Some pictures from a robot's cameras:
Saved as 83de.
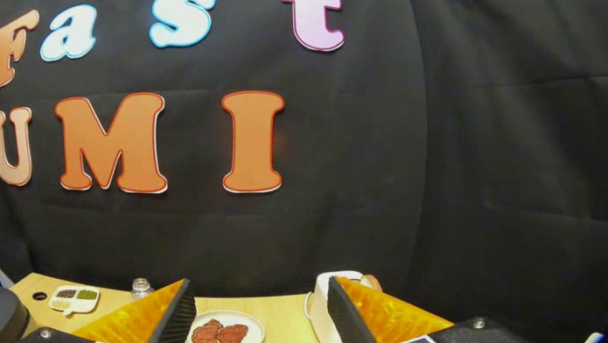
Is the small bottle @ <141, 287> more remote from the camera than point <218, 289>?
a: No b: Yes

a

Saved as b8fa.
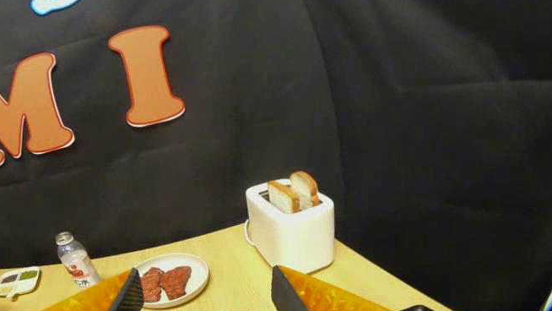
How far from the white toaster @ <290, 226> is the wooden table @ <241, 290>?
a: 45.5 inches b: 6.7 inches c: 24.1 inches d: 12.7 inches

b

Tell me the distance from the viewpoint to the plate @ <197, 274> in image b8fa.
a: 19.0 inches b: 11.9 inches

a

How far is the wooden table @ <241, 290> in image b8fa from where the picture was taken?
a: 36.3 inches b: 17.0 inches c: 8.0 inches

b

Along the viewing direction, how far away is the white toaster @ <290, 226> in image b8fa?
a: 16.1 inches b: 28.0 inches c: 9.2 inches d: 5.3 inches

a

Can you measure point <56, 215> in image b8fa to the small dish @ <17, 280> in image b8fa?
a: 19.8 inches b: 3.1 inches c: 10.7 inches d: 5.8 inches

c

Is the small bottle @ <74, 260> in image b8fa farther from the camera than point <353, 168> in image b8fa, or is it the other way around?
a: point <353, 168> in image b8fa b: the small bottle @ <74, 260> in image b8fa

a

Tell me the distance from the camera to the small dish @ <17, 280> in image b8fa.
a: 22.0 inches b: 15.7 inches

b

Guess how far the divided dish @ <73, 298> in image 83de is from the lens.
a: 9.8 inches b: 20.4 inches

b

